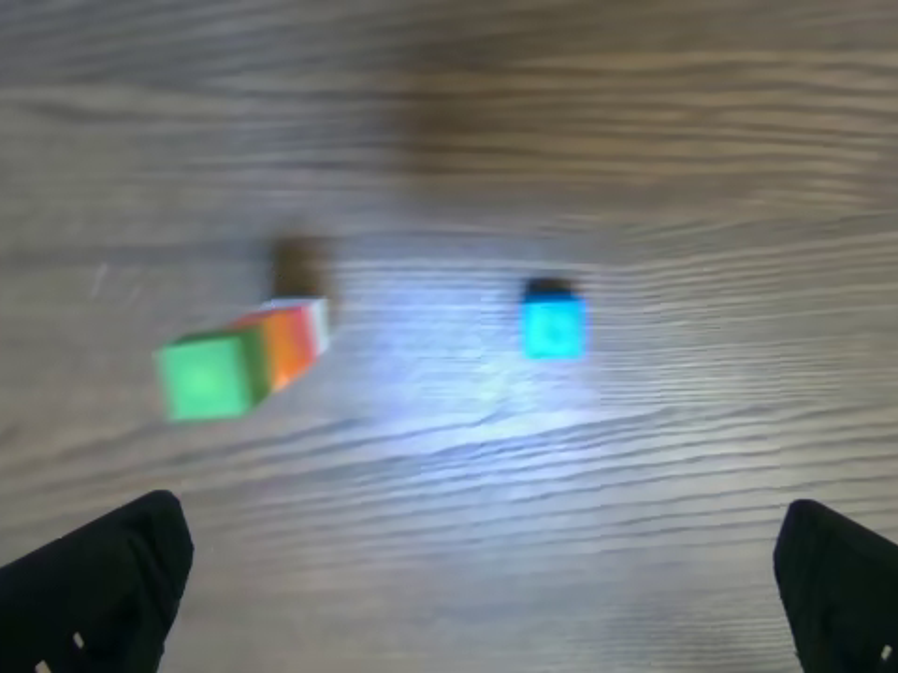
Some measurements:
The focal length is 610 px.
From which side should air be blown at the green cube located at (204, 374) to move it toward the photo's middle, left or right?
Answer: left
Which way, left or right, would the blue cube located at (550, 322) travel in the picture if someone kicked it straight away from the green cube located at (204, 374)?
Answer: right
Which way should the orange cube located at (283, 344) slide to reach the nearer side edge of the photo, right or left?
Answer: left
